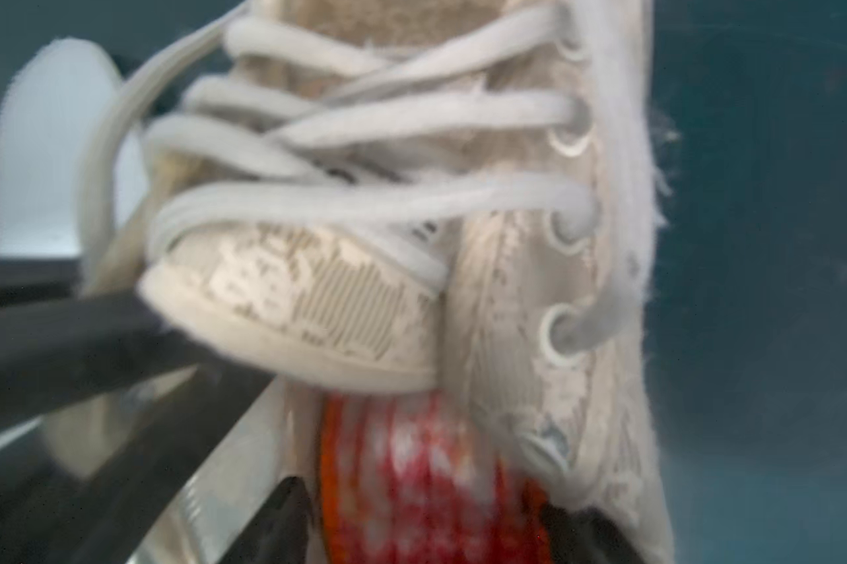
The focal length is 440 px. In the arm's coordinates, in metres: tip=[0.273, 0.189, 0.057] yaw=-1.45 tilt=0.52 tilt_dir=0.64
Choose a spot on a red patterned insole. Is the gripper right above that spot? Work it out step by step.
Red patterned insole: pixel (432, 515)
Where the gripper would land: (416, 506)
Error right in the image ≈ 0.005 m
Error up in the image ≈ 0.002 m
Image right, in the arm's axes = (cos(yaw), sin(yaw)) = (cos(-1.45), sin(-1.45)) = (0.121, -0.993)
Image up, in the arm's axes = (-sin(yaw), cos(yaw)) = (0.993, 0.121)
Move = error right · image right + error up · image up = 0.005 · (0.121, -0.993) + 0.002 · (0.993, 0.121) = (0.003, -0.005) m
Target = tip + move = (0.273, 0.189) + (0.003, -0.005) = (0.276, 0.184) m
Distance to move = √(0.003² + (-0.005)²) = 0.006 m
Lined up (within 0.02 m)? 0.006 < 0.02, so yes
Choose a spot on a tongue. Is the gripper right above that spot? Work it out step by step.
Tongue: pixel (296, 311)
Where the gripper would land: (416, 506)
Error right in the image ≈ -0.009 m
Error up in the image ≈ 0.043 m
Image right, in the arm's axes = (cos(yaw), sin(yaw)) = (cos(-1.45), sin(-1.45)) = (0.121, -0.993)
Image up, in the arm's axes = (-sin(yaw), cos(yaw)) = (0.993, 0.121)
Move = error right · image right + error up · image up = -0.009 · (0.121, -0.993) + 0.043 · (0.993, 0.121) = (0.042, 0.014) m
Target = tip + move = (0.273, 0.189) + (0.042, 0.014) = (0.315, 0.203) m
Distance to move = √(0.042² + 0.014²) = 0.044 m
Lined up (within 0.02 m)? 0.044 ≥ 0.02, so no
